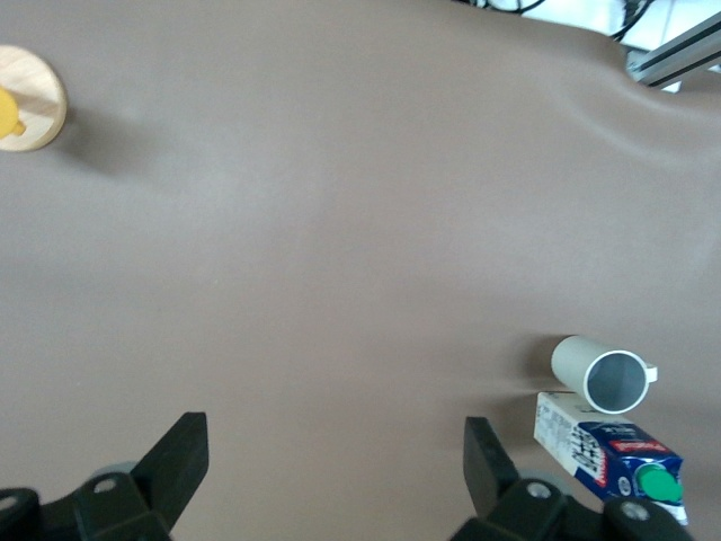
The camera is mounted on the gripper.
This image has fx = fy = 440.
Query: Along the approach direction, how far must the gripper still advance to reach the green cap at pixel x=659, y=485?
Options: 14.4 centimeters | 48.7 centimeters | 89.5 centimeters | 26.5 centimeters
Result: 26.5 centimeters
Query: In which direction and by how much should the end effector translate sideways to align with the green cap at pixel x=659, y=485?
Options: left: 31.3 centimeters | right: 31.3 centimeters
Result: right: 31.3 centimeters
